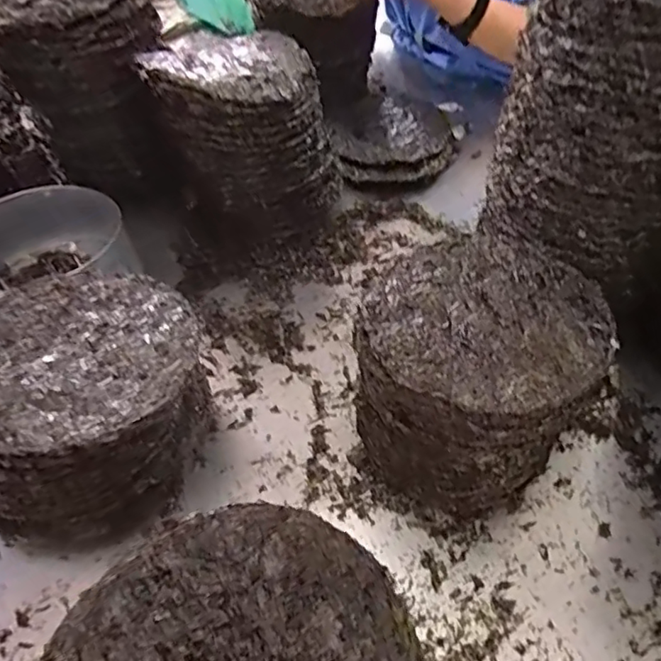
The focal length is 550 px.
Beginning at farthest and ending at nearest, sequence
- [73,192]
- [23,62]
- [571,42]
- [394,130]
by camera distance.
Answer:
[394,130] → [73,192] → [23,62] → [571,42]

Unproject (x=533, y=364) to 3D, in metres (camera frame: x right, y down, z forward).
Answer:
(0.153, 0.026, 0.395)

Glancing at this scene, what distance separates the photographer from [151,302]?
0.53 meters

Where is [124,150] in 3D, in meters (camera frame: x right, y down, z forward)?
(-0.269, -0.234, 0.779)

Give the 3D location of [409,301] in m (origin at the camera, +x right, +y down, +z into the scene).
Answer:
(0.068, -0.023, 0.453)

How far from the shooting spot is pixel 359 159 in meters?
0.85

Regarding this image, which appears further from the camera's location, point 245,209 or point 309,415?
point 245,209

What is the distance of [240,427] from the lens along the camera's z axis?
0.58 m

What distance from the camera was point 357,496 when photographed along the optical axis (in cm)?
51.1

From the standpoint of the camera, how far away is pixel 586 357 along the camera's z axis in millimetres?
397

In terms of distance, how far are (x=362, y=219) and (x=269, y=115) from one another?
207mm

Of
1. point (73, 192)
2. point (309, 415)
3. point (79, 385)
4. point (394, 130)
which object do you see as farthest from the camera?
point (394, 130)

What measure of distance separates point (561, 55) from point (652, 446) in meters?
0.38

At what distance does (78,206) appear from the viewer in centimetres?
77.8

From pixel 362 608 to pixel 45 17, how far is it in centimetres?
69.5

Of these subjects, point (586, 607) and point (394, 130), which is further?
point (394, 130)

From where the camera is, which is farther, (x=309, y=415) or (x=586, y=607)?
(x=309, y=415)

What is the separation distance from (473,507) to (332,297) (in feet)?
1.05

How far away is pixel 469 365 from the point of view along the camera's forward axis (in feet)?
1.31

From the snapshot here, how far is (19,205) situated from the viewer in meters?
0.73

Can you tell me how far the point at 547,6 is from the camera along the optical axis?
42.0 centimetres

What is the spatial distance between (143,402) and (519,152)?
14.98 inches

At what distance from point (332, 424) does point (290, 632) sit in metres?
0.28
